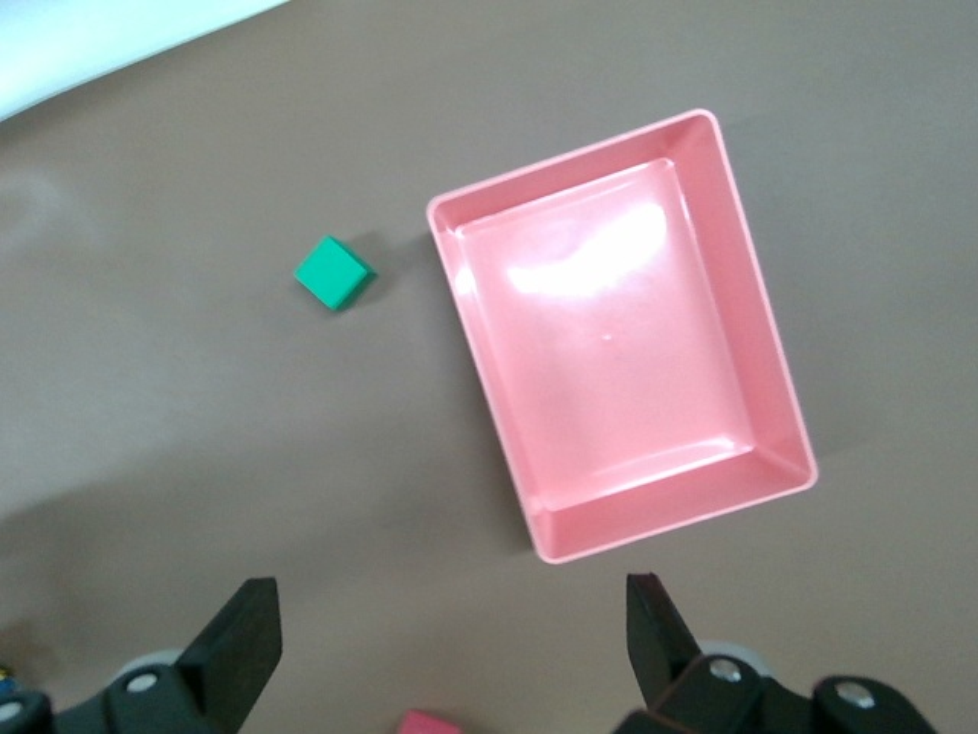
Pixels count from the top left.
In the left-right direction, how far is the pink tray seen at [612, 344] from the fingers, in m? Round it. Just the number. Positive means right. +0.13
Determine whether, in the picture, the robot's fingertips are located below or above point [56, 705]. above
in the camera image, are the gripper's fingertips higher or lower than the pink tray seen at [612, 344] lower
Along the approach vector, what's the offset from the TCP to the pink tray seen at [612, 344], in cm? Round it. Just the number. 42
